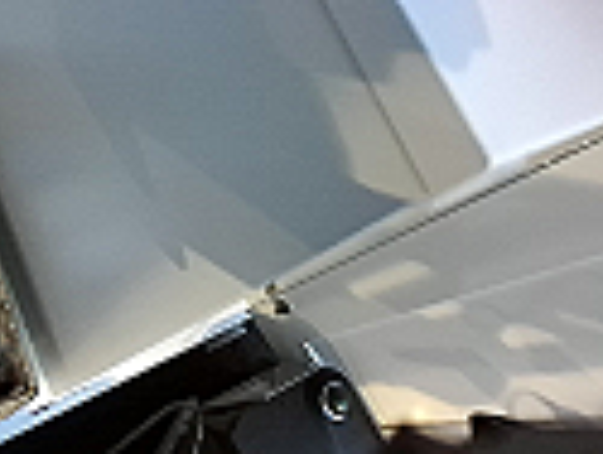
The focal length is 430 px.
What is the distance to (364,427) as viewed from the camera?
68.7 centimetres

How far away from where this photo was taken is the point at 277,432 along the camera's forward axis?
0.610m

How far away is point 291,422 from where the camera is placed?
24.78 inches

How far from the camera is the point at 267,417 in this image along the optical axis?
2.012 ft

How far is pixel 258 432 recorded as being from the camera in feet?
1.955

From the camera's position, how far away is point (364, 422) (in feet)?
2.265

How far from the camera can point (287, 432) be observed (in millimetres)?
618

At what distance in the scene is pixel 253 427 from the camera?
59.6cm

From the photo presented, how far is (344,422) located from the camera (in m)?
0.674
